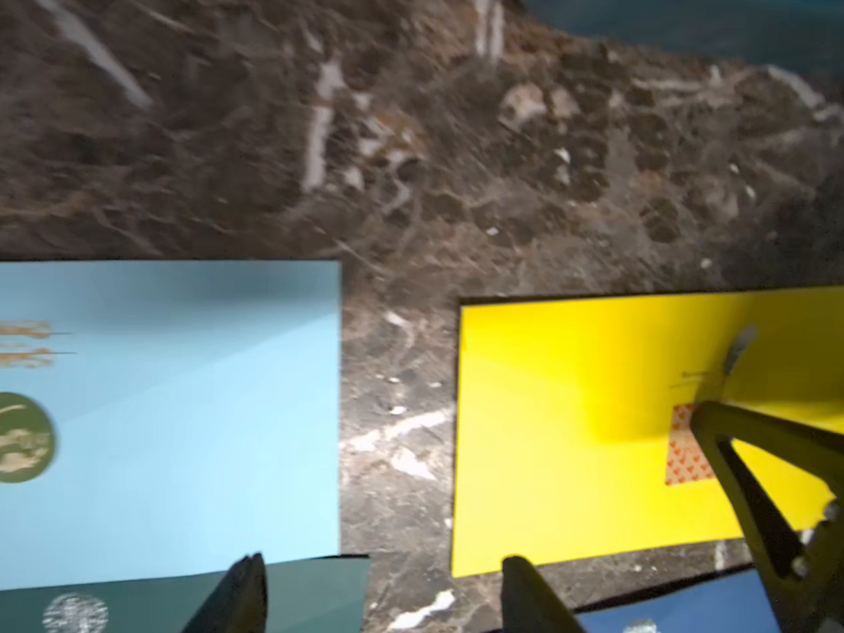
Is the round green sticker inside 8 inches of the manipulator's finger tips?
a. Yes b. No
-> a
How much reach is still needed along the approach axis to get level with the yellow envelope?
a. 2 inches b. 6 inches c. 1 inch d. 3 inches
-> d
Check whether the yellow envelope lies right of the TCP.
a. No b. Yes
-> b
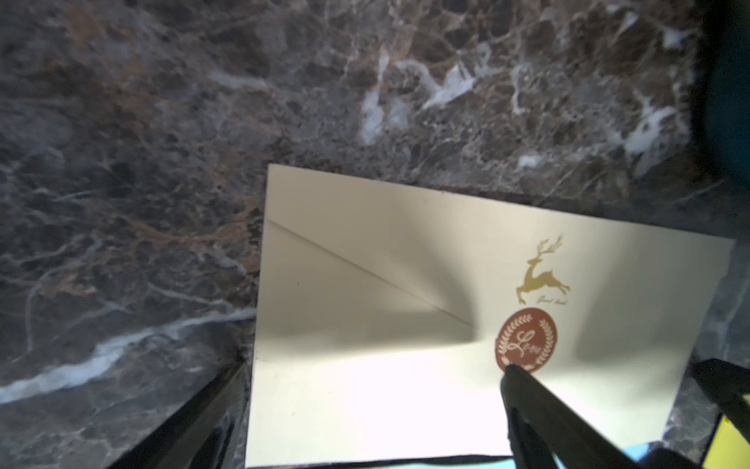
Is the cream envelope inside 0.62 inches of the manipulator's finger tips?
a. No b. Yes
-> a
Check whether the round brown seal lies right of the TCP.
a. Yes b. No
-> a
